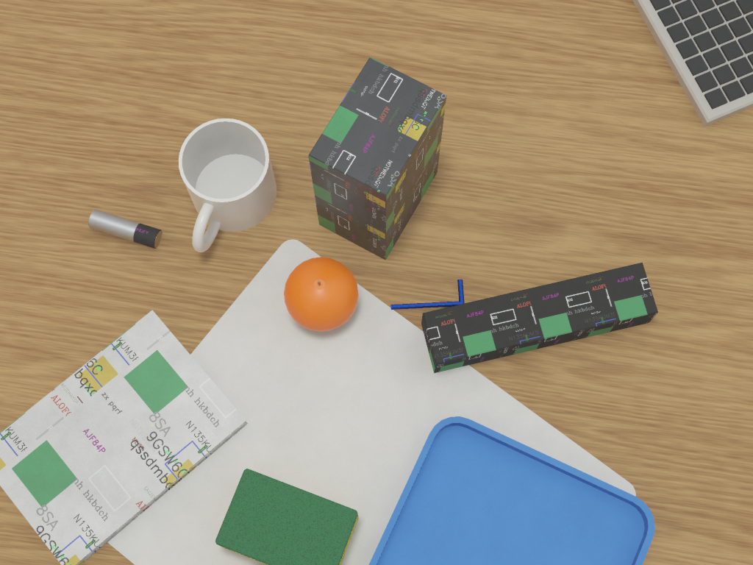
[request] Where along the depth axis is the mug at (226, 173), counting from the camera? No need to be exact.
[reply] approximately 107 centimeters
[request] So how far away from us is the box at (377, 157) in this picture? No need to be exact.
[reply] approximately 90 centimeters
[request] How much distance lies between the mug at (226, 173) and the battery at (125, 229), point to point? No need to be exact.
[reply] approximately 11 centimeters
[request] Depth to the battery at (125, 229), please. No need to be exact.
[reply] approximately 104 centimeters
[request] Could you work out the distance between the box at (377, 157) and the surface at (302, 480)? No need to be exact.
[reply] approximately 29 centimeters
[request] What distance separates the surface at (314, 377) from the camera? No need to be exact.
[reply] approximately 102 centimeters
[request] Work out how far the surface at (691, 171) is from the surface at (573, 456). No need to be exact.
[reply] approximately 29 centimeters
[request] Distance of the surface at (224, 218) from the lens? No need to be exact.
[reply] approximately 102 centimeters
